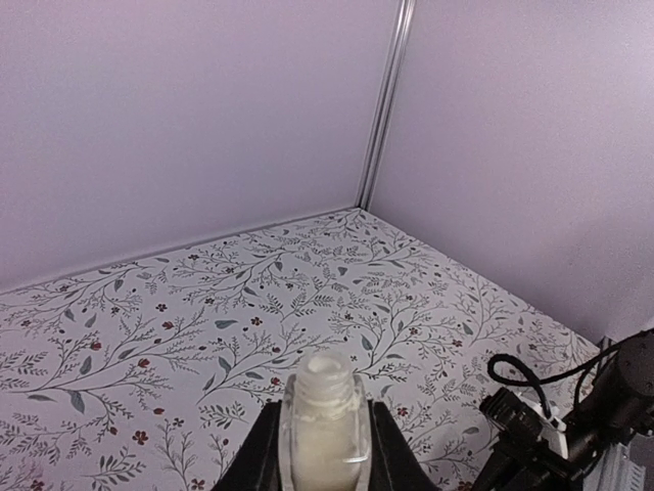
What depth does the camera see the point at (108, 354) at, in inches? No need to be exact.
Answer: 14 inches or so.
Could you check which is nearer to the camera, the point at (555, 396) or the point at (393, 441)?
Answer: The point at (393, 441) is nearer the lens.
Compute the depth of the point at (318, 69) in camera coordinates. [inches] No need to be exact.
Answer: It's about 27 inches away.
